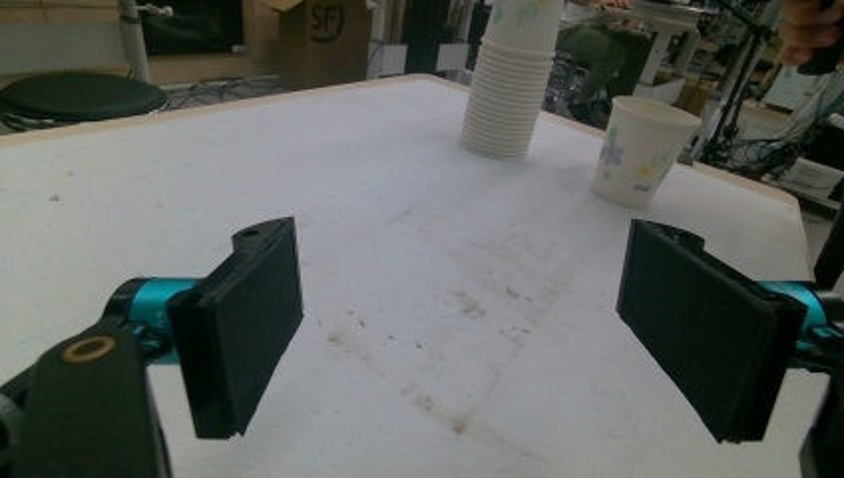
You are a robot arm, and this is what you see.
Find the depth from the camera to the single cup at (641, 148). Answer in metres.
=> Relative to the camera, the single cup at (641, 148) sits at a depth of 0.353 metres.
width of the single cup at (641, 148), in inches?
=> The real-world width of the single cup at (641, 148) is close to 2.3 inches.
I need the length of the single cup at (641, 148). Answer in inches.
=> The actual length of the single cup at (641, 148) is close to 3.8 inches.
